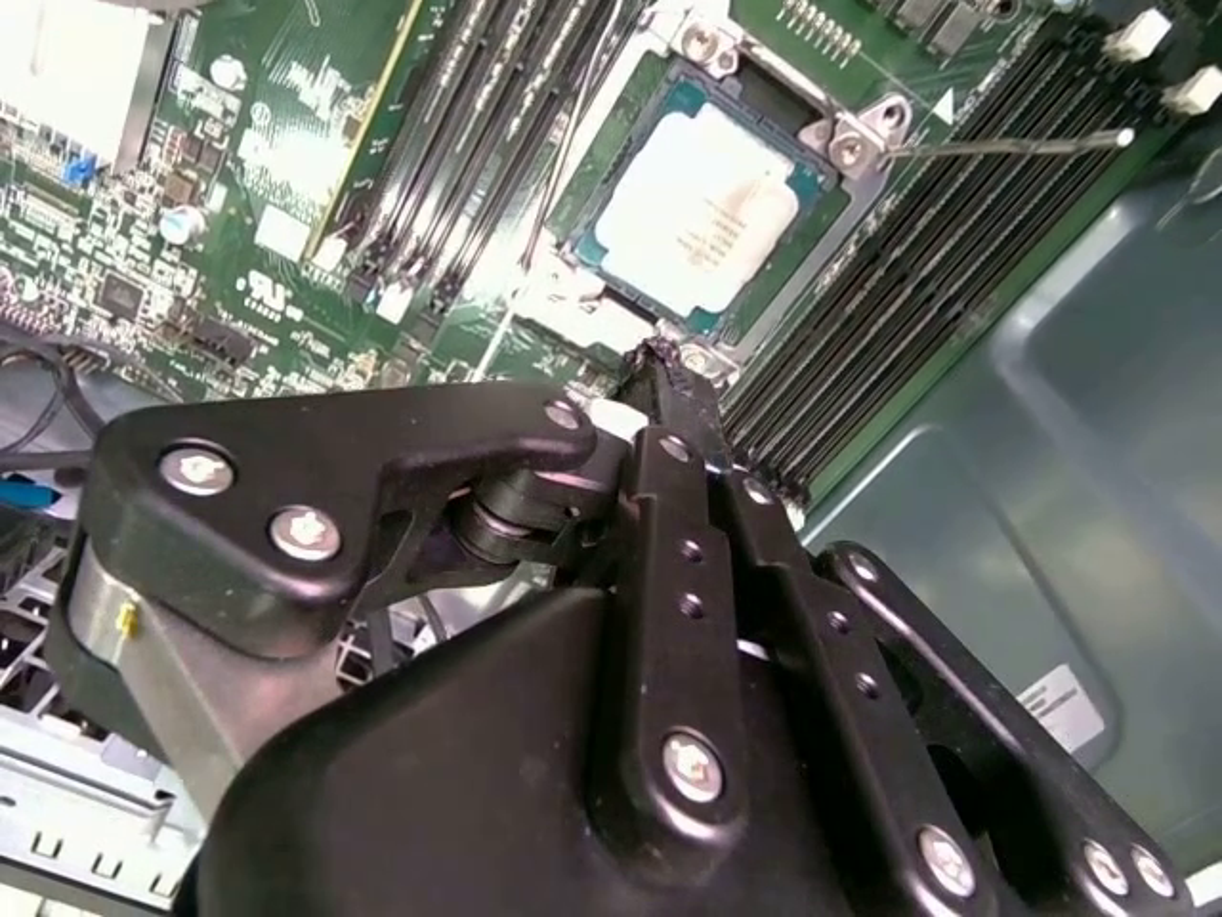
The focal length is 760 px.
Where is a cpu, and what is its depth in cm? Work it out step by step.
Pixel: (711, 209)
Opposite edges: (644, 291), (751, 134)
Apparent span = sqrt((751 - 644)^2 + (291 - 134)^2) = 190 px
Actual span: about 4.9 cm
Depth = focal length * actual span / apparent span = 760 * 4.9 / 190 = 19.6 cm
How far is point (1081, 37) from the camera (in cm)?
16.9
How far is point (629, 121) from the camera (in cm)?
19.5
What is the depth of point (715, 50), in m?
0.182
